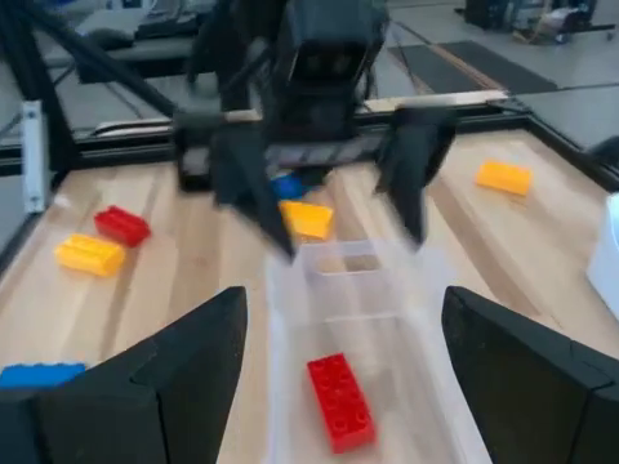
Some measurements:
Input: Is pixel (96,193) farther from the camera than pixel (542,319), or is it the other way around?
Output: Pixel (96,193)
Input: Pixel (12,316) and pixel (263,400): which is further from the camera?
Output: Pixel (12,316)
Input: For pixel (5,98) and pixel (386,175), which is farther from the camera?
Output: Pixel (5,98)
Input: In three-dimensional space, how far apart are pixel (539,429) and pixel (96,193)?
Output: 606 millimeters
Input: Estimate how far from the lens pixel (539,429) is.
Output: 69 millimeters
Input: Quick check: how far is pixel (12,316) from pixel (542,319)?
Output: 494 millimeters
